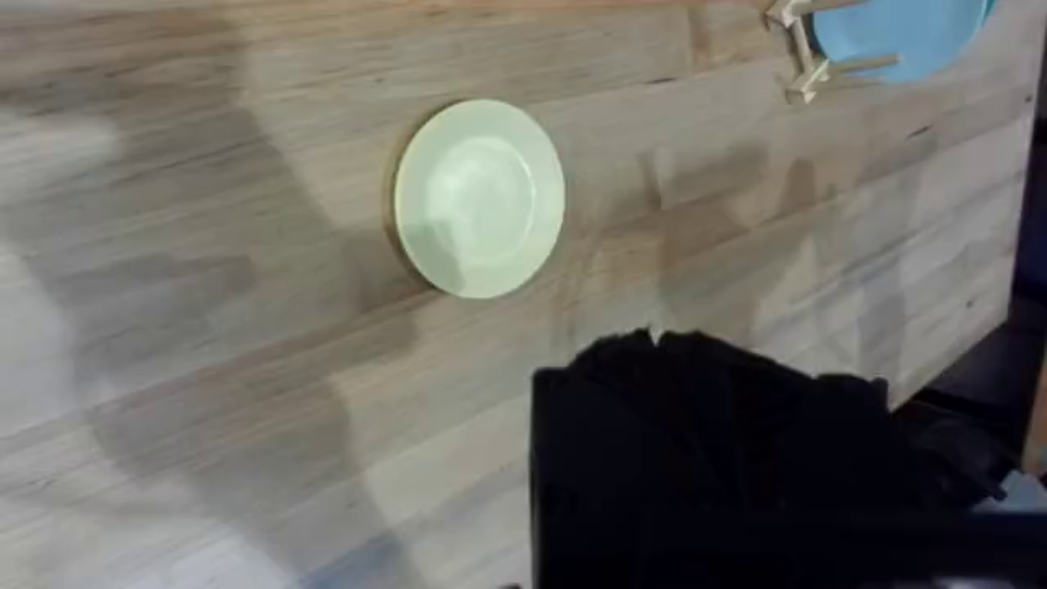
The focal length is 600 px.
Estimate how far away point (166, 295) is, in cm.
27.2
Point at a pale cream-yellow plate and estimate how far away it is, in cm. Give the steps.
Position in the image: (480, 198)
Opposite edges: (476, 98), (476, 298)
Size in pixels = 298 - 98 = 200 px
Real size ≈ 11.4 cm
Distance from the camera = focal length · real size / size in pixels = 600 · 11.4 / 200 = 34.2 cm
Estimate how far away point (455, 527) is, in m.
0.394
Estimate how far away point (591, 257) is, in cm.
41.5
